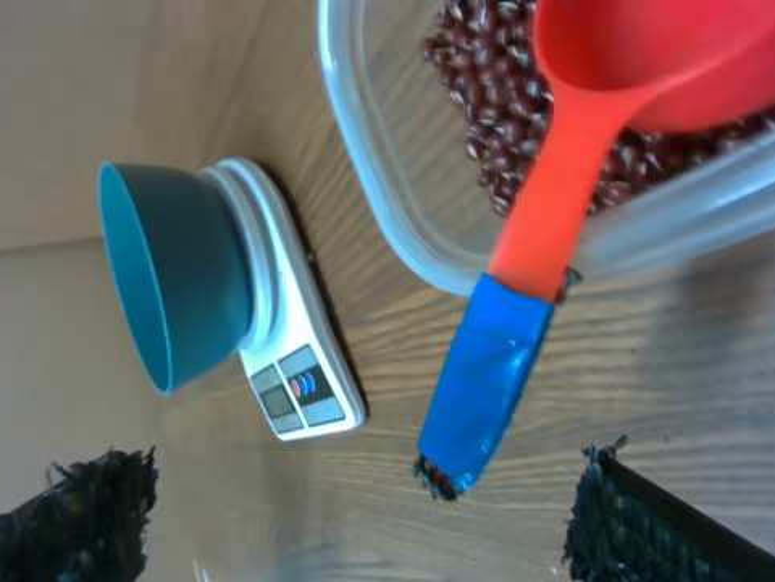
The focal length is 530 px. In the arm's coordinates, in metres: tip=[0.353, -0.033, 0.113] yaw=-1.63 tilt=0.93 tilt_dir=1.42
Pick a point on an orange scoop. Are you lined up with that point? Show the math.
Orange scoop: pixel (657, 65)
Spot straight below the gripper: (489, 419)
Error right in the picture ≈ 0.005 m
Error up in the picture ≈ 0.071 m
Picture right, in the arm's axes = (cos(yaw), sin(yaw)) = (cos(-1.63), sin(-1.63)) = (-0.059, -0.998)
Picture up, in the arm's axes = (-sin(yaw), cos(yaw)) = (0.998, -0.059)
Move = error right × picture right + error up × picture up = 0.005 × (-0.059, -0.998) + 0.071 × (0.998, -0.059) = (0.071, -0.009) m
Goal = tip + move = (0.353, -0.033) + (0.071, -0.009) = (0.424, -0.042) m
Length of the move = √(0.071² + (-0.009)²) = 0.072 m
Lined up (within 0.02 m)? 0.072 ≥ 0.02, so no
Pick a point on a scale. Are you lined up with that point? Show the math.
Scale: pixel (293, 356)
Spot straight below the gripper: (489, 419)
Error right in the picture ≈ -0.238 m
Error up in the picture ≈ -0.108 m, ignoring height (the point only appears above the landing spot because of the viewpoint)
Picture right, in the arm's axes = (cos(yaw), sin(yaw)) = (cos(-1.63), sin(-1.63)) = (-0.059, -0.998)
Picture up, in the arm's axes = (-sin(yaw), cos(yaw)) = (0.998, -0.059)
Move = error right × picture right + error up × picture up = -0.238 × (-0.059, -0.998) + (-0.108) × (0.998, -0.059) = (-0.094, 0.244) m
Goal = tip + move = (0.353, -0.033) + (-0.094, 0.244) = (0.259, 0.211) m
Length of the move = √((-0.094)² + 0.244²) = 0.261 m
Lined up (within 0.02 m)? 0.261 ≥ 0.02, so no
